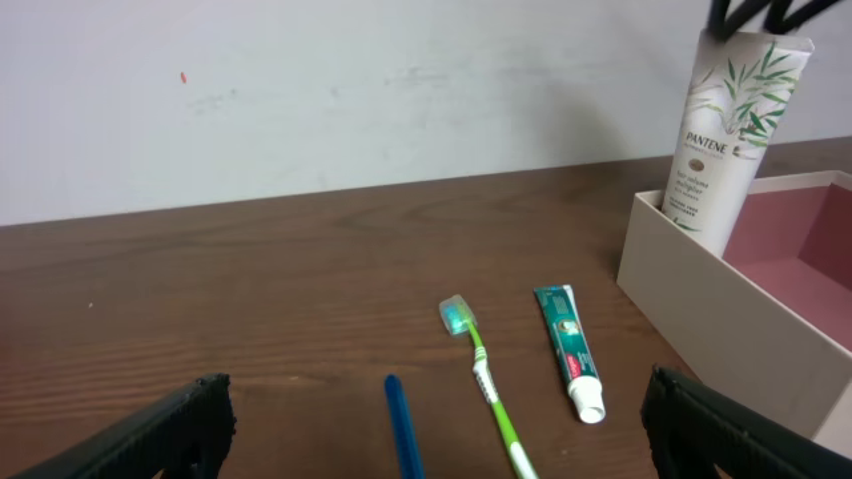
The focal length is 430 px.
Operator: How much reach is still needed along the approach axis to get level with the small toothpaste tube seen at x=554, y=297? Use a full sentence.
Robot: Only counting the approach direction, the small toothpaste tube seen at x=554, y=297 is forward of the fingertip plane by 23.8cm.
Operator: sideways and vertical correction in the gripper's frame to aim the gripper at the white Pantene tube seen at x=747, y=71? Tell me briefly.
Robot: Move the gripper 19.3cm right and 5.0cm up.
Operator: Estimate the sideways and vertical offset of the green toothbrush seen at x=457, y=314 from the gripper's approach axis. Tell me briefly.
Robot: It's 2.3cm right and 14.3cm down in the gripper's frame.
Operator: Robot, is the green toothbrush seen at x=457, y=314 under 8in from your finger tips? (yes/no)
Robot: no
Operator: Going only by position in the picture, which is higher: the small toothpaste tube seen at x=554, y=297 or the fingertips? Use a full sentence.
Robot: In the picture, the small toothpaste tube seen at x=554, y=297 appears higher than the fingertips.
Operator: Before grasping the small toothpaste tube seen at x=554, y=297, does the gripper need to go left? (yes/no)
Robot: no
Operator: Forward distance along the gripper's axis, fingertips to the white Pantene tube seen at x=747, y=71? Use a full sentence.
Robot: In the pointing direction, the distance still to close between the jaws and the white Pantene tube seen at x=747, y=71 is 20.9cm.
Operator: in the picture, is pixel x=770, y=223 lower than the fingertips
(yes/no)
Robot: No.
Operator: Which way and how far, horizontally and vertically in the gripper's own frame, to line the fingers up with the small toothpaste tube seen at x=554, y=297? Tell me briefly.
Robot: Go 10.6cm right and 13.3cm down.
